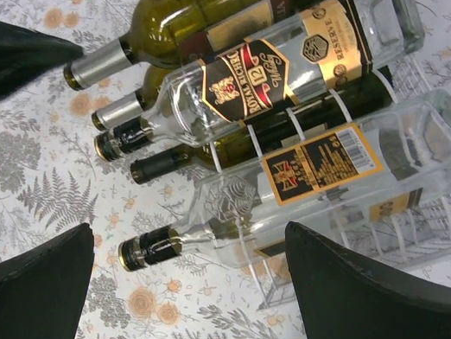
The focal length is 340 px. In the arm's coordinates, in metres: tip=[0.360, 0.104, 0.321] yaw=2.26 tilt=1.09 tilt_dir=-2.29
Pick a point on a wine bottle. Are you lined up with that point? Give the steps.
Wine bottle: at (189, 17)
Where the gripper would land if it went straight down: (232, 240)
Gap right in the image ≈ -0.030 m
Gap up in the image ≈ 0.190 m
Image right, in the arm's axes = (cos(yaw), sin(yaw)) = (cos(2.26), sin(2.26)) = (-0.636, 0.772)
Image up, in the arm's axes = (-sin(yaw), cos(yaw)) = (-0.772, -0.636)
Move = gap right * image right + gap up * image up = -0.030 * (-0.636, 0.772) + 0.190 * (-0.772, -0.636) = (-0.128, -0.144) m
Goal = tip + move = (0.360, 0.104) + (-0.128, -0.144) = (0.232, -0.040) m
Distance to move = sqrt((-0.128)^2 + (-0.144)^2) = 0.193 m
Lined up (within 0.02 m)? 0.193 >= 0.02, so no
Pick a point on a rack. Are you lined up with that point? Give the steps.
Rack: at (411, 239)
Where the gripper would land if it went straight down: (232, 240)
Gap right in the image ≈ 0.176 m
Gap up in the image ≈ 0.004 m
Image right, in the arm's axes = (cos(yaw), sin(yaw)) = (cos(2.26), sin(2.26)) = (-0.636, 0.772)
Image up, in the arm's axes = (-sin(yaw), cos(yaw)) = (-0.772, -0.636)
Move = gap right * image right + gap up * image up = 0.176 * (-0.636, 0.772) + 0.004 * (-0.772, -0.636) = (-0.115, 0.133) m
Goal = tip + move = (0.360, 0.104) + (-0.115, 0.133) = (0.245, 0.237) m
Distance to move = sqrt((-0.115)^2 + 0.133^2) = 0.176 m
Lined up (within 0.02 m)? 0.176 >= 0.02, so no
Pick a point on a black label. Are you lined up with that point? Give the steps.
Black label: at (244, 80)
Where the gripper would land if it went straight down: (232, 240)
Gap right in the image ≈ 0.014 m
Gap up in the image ≈ 0.123 m
Image right, in the arm's axes = (cos(yaw), sin(yaw)) = (cos(2.26), sin(2.26)) = (-0.636, 0.772)
Image up, in the arm's axes = (-sin(yaw), cos(yaw)) = (-0.772, -0.636)
Move = gap right * image right + gap up * image up = 0.014 * (-0.636, 0.772) + 0.123 * (-0.772, -0.636) = (-0.104, -0.067) m
Goal = tip + move = (0.360, 0.104) + (-0.104, -0.067) = (0.256, 0.037) m
Distance to move = sqrt((-0.104)^2 + (-0.067)^2) = 0.124 m
Lined up (within 0.02 m)? 0.124 >= 0.02, so no
